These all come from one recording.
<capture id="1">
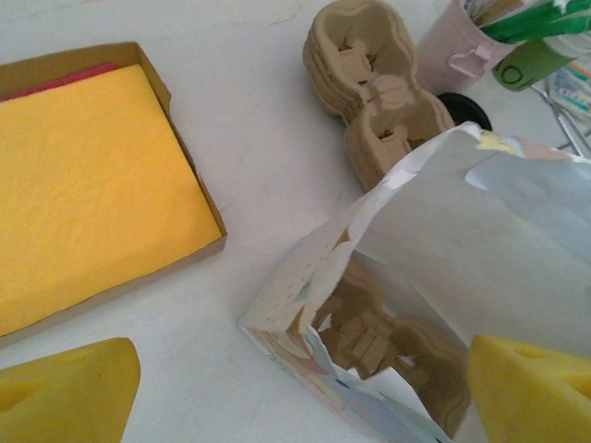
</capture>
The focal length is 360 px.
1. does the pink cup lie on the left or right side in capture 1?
Right.
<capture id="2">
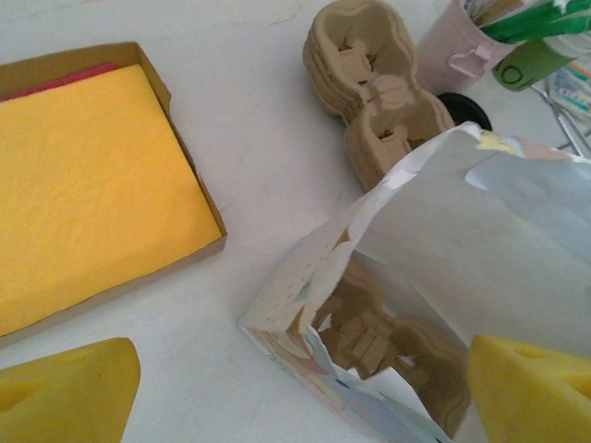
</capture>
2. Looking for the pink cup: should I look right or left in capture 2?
Right.
